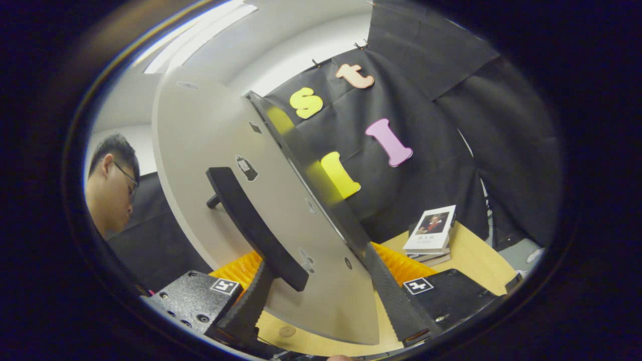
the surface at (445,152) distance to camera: 656 mm.
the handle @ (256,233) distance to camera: 117 mm.
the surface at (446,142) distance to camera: 653 mm.
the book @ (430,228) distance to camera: 433 mm.
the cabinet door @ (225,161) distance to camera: 185 mm.
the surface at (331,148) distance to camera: 885 mm.
